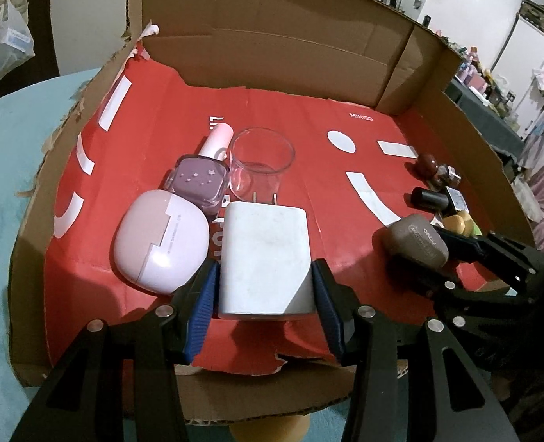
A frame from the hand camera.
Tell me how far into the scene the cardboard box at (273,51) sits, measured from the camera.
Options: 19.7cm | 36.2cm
19.7cm
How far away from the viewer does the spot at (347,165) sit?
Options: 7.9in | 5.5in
7.9in
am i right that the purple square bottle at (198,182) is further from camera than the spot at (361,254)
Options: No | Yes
No
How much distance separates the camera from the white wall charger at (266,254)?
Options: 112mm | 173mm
112mm
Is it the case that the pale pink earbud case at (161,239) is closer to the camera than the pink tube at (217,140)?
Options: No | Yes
Yes
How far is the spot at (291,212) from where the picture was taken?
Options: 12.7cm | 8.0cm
12.7cm
